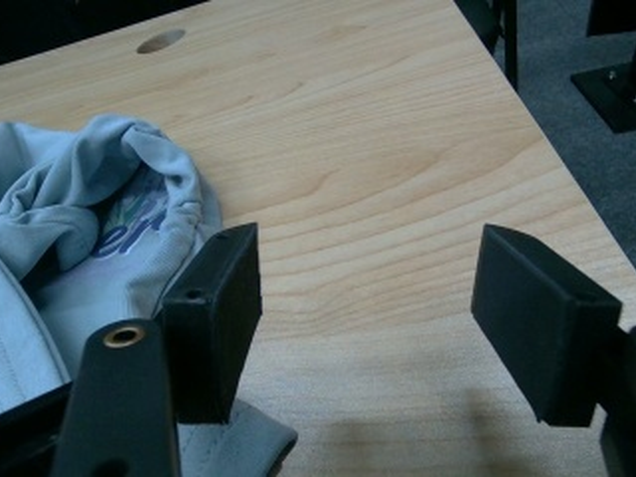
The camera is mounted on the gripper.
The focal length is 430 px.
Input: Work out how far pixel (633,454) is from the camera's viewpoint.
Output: 6.0 cm
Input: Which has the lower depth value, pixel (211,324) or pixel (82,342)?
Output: pixel (211,324)
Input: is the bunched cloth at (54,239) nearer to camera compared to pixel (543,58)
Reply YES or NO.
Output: YES
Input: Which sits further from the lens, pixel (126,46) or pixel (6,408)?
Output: pixel (126,46)
